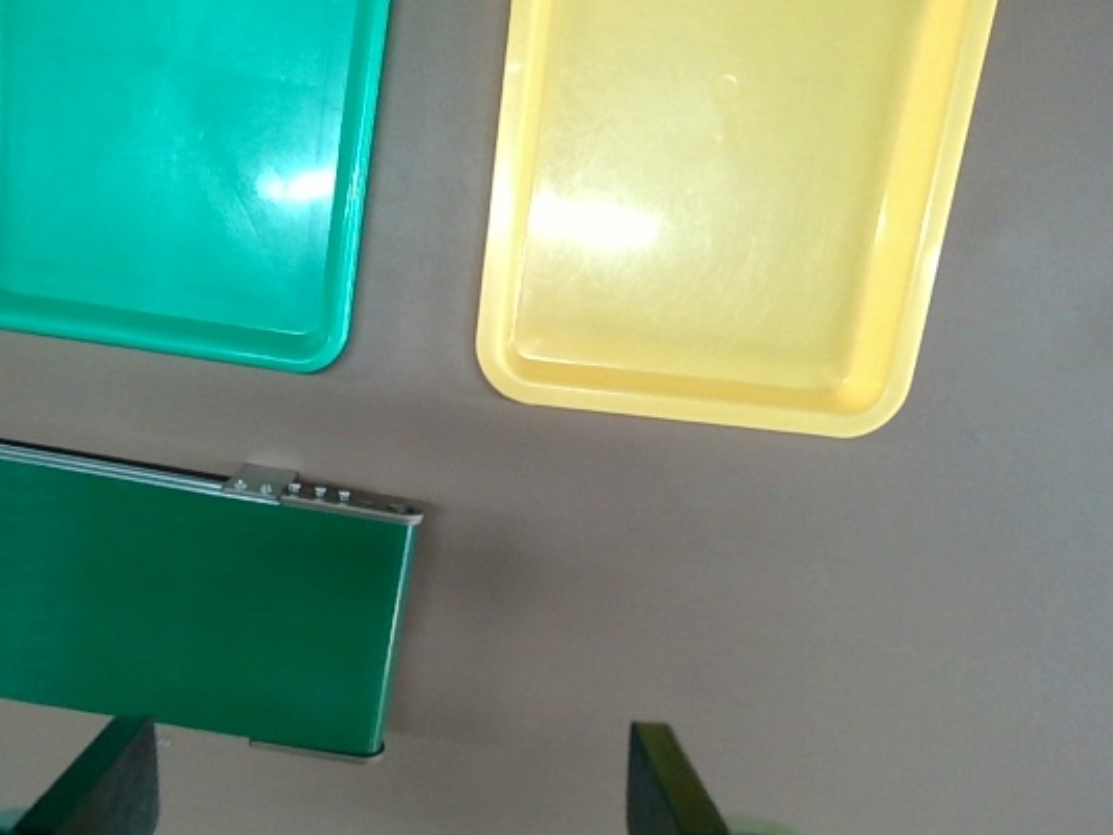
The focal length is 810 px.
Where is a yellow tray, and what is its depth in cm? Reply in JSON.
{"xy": [731, 123], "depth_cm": 47.8}
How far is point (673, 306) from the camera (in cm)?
50.1
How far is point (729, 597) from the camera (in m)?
0.54
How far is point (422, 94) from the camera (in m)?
0.48
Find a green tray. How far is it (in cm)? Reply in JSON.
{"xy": [154, 115], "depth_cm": 48.1}
